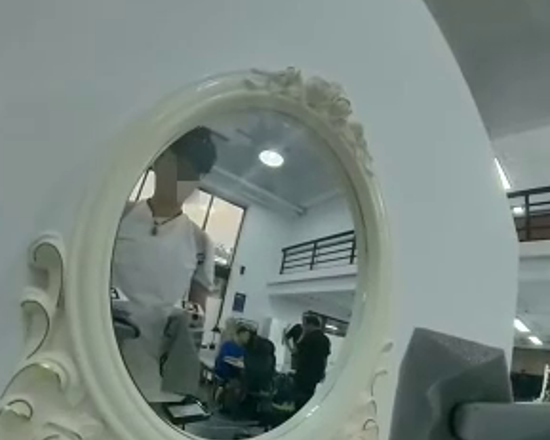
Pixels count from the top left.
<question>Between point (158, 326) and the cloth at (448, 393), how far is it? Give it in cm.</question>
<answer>34.6 cm.</answer>
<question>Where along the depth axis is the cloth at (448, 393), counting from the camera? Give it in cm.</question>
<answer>12.3 cm.</answer>
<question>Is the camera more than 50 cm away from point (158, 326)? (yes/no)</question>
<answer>No.</answer>
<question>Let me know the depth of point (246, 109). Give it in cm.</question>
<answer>49.3 cm.</answer>
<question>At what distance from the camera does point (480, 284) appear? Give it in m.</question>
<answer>0.923 m.</answer>
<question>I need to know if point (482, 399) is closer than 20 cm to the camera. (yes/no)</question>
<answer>Yes.</answer>
